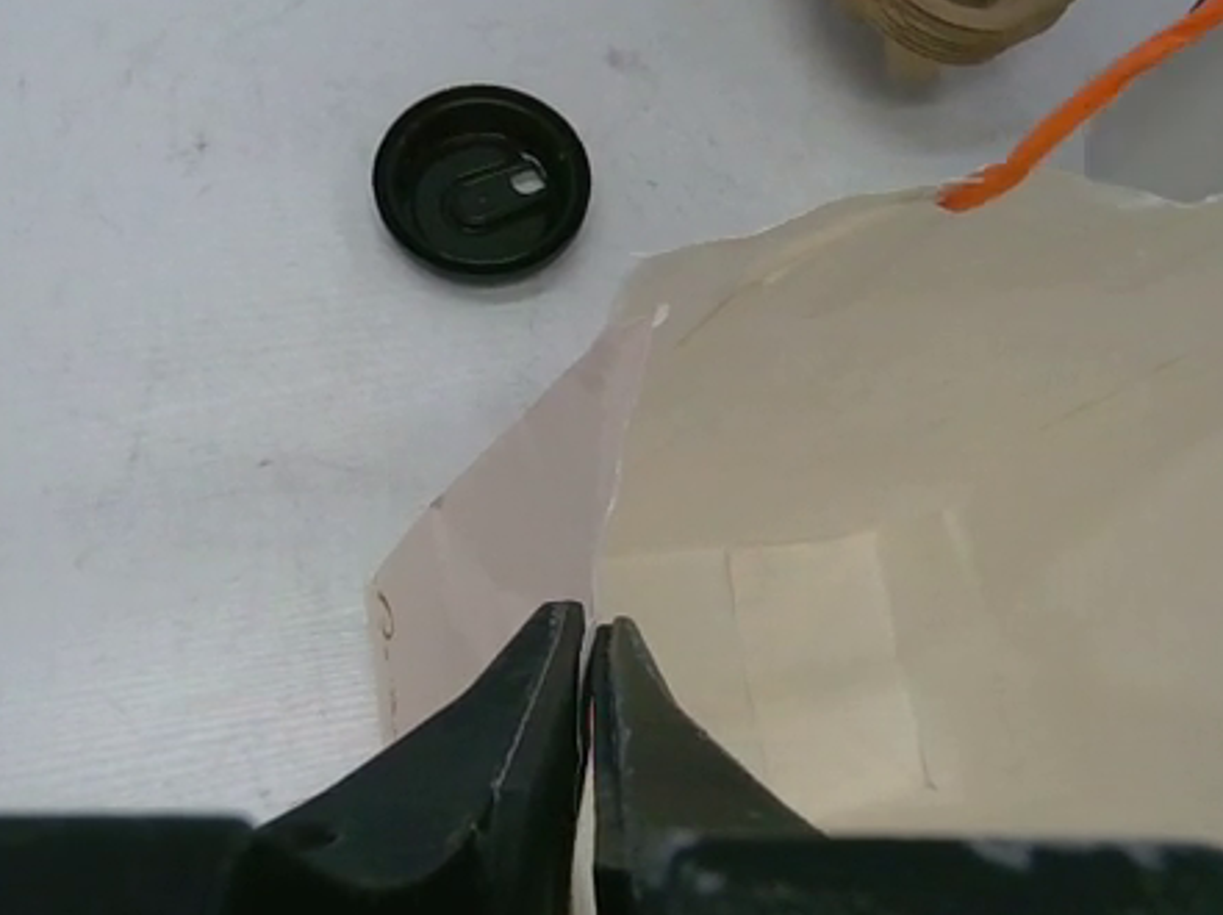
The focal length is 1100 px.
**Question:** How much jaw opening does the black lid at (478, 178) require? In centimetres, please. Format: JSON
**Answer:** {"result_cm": 8.9}

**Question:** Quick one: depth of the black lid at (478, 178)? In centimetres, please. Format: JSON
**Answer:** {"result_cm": 47.0}

